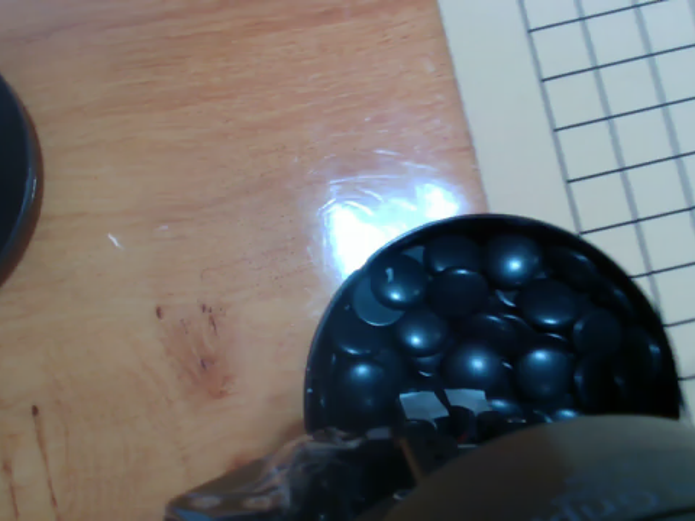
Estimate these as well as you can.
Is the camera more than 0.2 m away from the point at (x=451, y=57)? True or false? True.
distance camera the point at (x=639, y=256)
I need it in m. 0.279 m.
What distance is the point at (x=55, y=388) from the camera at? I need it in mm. 276 mm.
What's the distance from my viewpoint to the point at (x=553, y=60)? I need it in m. 0.286 m.
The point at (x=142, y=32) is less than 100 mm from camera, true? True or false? False.
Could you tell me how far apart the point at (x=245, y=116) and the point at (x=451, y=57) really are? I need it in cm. 9.3 cm.
